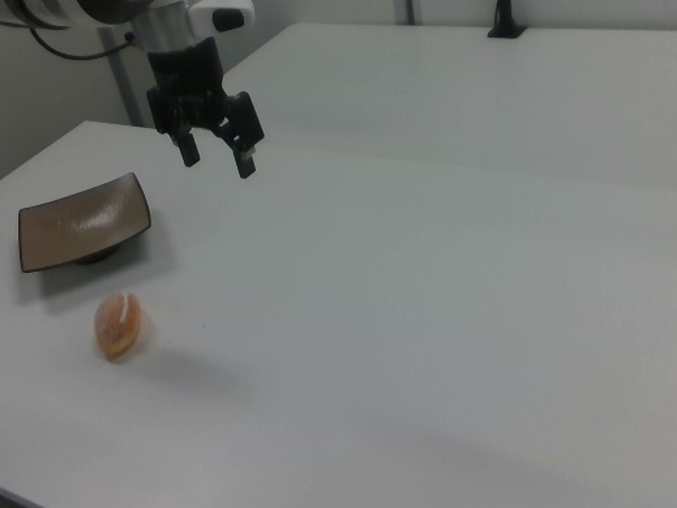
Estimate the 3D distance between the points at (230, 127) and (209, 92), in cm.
4.9
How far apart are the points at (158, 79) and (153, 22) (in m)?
0.073
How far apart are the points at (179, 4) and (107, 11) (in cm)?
10.1
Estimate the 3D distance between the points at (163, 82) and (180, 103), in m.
0.051
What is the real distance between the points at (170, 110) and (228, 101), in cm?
12.6
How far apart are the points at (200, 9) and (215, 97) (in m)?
0.101
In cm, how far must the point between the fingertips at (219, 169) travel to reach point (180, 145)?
5.5
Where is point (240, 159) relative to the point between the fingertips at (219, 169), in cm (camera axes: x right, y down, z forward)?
3.1, -0.9, -4.6
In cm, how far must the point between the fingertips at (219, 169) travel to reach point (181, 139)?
5.9
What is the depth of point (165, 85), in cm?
86.1
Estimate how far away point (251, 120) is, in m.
0.878
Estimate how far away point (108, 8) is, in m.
0.722
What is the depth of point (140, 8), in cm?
75.7
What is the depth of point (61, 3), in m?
0.719
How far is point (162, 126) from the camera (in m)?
0.951
